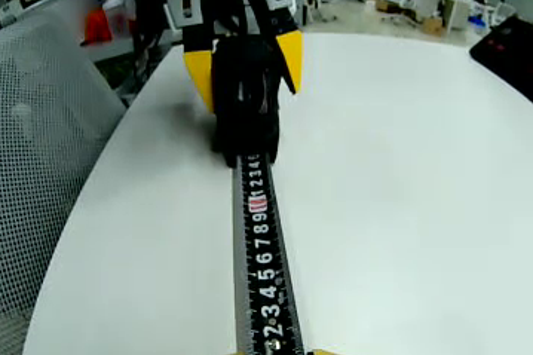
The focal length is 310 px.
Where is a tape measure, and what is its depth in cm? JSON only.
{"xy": [272, 346], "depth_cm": 12.4}
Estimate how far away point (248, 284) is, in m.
0.150
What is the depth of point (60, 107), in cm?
24.3
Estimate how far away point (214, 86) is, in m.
0.220
